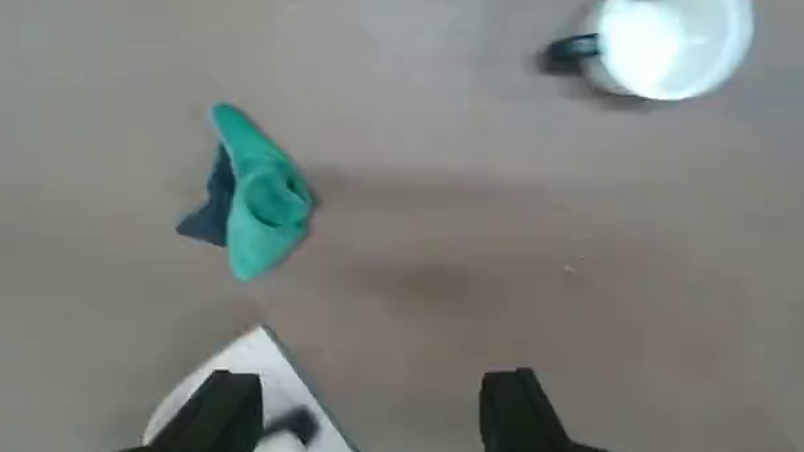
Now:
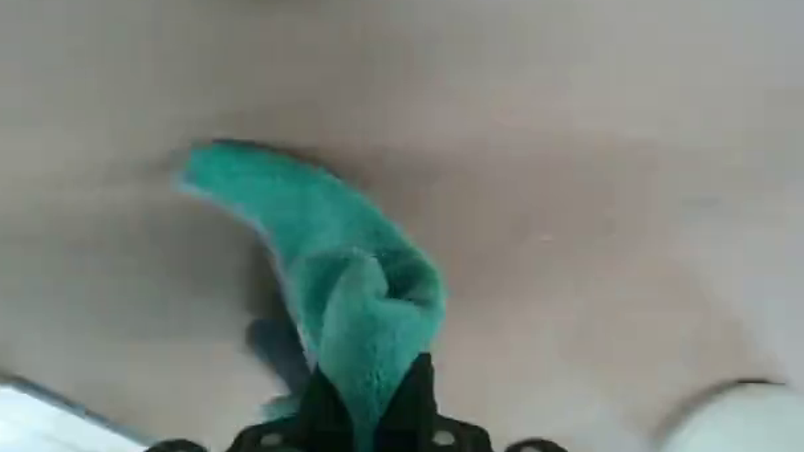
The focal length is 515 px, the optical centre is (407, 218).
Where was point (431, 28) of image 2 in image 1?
[528, 165]
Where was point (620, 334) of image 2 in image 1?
[657, 391]
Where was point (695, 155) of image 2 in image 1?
[690, 253]
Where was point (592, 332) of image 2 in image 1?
[635, 383]
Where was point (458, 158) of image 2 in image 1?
[540, 236]
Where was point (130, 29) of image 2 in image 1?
[392, 155]
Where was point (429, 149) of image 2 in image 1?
[523, 228]
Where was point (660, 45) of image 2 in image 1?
[654, 184]
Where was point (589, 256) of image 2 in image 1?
[626, 316]
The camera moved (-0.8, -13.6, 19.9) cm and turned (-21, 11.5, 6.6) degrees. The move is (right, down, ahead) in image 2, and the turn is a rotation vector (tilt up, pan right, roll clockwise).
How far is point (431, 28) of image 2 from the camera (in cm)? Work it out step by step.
Same point in image 1: (528, 165)
Lens distortion: small
Without the rotation = (528, 165) rotated by (21, -11.5, -6.6) degrees = (410, -48)
Shift in y = -48 - 28 = -76 px
Pixels from centre = -48 - 218 = -266 px
Depth = (focal length * move down - pixels from centre * move ahead) / shift = (515 * (-13.6) - (-266) * 19.9) / (-76) = (-7004 - (-5293.4)) / (-76) = -1710.6 / (-76) = 22.5 cm
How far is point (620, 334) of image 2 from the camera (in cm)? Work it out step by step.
Same point in image 1: (657, 391)
Lens distortion: small
Without the rotation = (657, 391) rotated by (21, -11.5, -6.6) degrees = (537, 170)
Shift in y = 170 - 334 = -164 px
Pixels from centre = 170 - 218 = -48 px
Depth = (focal length * move down - pixels from centre * move ahead) / shift = (515 * (-13.6) - (-48) * 19.9) / (-164) = (-7004 - (-955.2)) / (-164) = -6048.8 / (-164) = 36.9 cm
